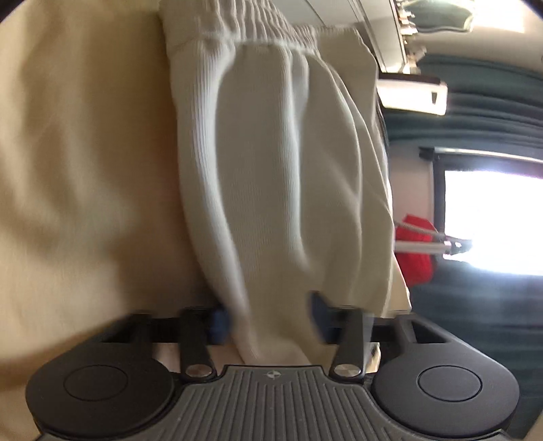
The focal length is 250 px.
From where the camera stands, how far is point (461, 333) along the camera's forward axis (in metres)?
1.367

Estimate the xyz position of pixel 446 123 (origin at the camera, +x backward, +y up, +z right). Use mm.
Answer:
(-1325, 782, 1179)

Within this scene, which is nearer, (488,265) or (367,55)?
(367,55)

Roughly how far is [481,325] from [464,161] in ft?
3.946

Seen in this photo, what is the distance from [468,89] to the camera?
118.6cm

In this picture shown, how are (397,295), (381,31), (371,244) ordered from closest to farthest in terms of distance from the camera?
(371,244), (397,295), (381,31)

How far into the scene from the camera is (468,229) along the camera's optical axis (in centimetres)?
144.6

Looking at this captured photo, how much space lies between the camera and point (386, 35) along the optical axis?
0.814 metres

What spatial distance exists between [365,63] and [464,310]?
1.784 m

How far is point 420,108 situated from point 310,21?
72.9cm

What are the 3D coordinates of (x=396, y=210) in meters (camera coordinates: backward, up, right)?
(-1.666, 0.187, 0.866)

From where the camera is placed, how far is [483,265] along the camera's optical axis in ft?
4.192

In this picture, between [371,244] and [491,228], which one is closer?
[371,244]

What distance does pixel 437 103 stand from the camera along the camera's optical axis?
96.4 cm

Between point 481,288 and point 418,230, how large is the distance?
29.40 inches

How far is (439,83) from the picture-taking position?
798 mm

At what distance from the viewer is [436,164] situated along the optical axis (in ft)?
5.001
